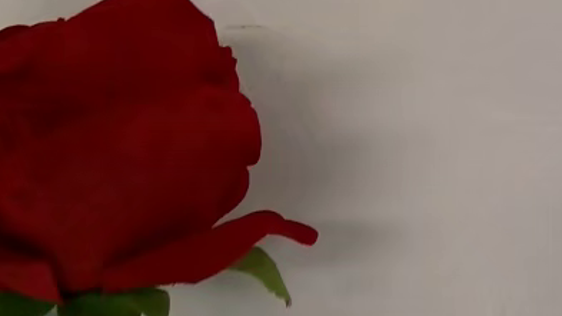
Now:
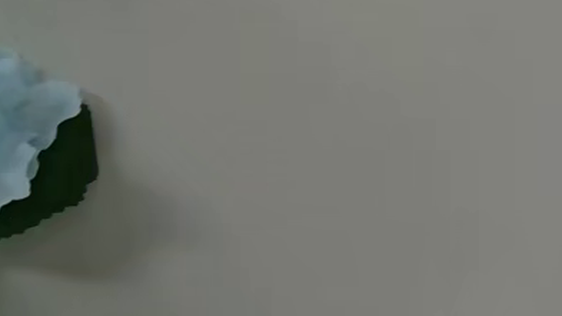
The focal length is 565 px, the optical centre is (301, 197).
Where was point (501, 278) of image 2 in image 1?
out of view
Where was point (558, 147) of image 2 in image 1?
out of view
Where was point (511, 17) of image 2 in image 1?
out of view
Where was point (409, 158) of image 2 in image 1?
out of view
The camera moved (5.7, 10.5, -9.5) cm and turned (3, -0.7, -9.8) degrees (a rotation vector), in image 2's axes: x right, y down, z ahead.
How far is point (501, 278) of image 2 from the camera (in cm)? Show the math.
In image 1: out of view, so can't triangulate
Depth ≈ 23.8 cm
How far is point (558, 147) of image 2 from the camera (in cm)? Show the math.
In image 1: out of view, so can't triangulate
Depth ≈ 22.1 cm
